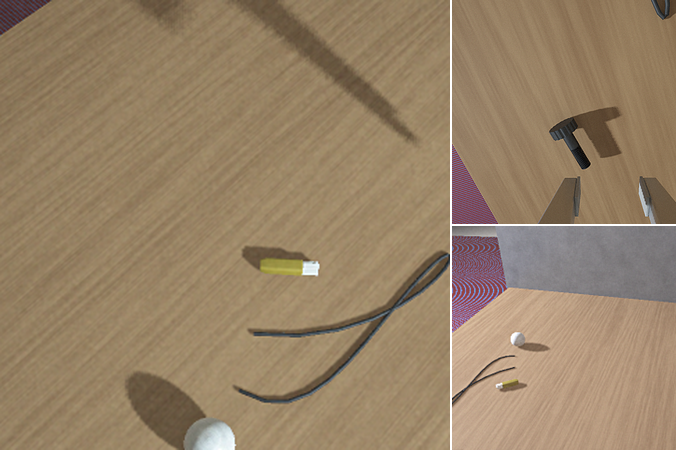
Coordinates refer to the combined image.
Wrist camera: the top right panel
- Does the end effector need a leftward or rightward shift to align with the bolt @ (570, 140)?
- Left.
